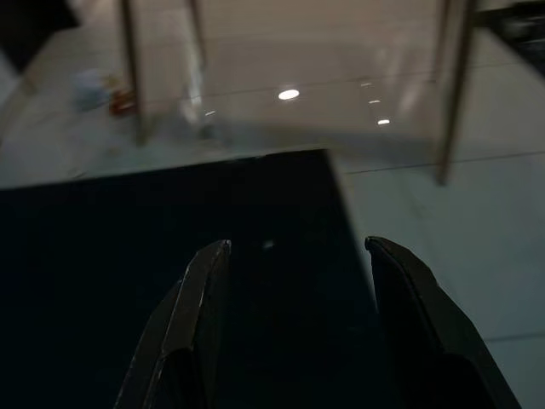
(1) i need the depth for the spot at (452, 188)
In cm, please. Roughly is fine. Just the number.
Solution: 105
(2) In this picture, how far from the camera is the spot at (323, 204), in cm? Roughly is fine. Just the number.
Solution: 104
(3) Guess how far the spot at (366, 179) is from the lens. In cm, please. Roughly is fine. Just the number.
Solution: 110
